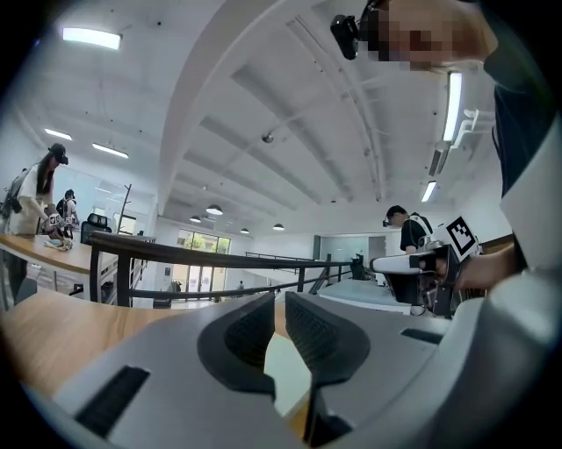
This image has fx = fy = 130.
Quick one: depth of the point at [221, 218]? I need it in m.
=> approx. 7.425 m
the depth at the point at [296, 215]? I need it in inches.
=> approx. 288.1 in
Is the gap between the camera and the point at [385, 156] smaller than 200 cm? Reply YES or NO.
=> NO
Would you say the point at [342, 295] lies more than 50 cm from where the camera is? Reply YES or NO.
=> YES
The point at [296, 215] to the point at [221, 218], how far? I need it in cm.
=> approx. 432.8 cm
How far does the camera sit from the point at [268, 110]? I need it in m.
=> approx. 2.041 m
